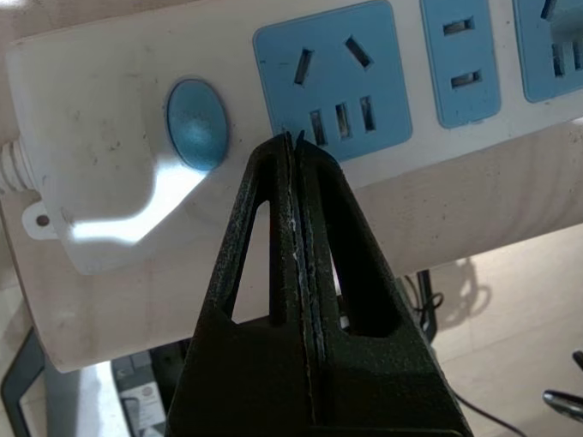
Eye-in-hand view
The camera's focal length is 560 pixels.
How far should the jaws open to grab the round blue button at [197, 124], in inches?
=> 0.5 in
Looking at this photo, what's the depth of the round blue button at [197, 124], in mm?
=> 119 mm
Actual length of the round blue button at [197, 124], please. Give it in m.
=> 0.020 m
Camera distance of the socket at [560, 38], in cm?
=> 13.6 cm
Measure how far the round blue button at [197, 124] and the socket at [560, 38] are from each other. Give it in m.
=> 0.093 m
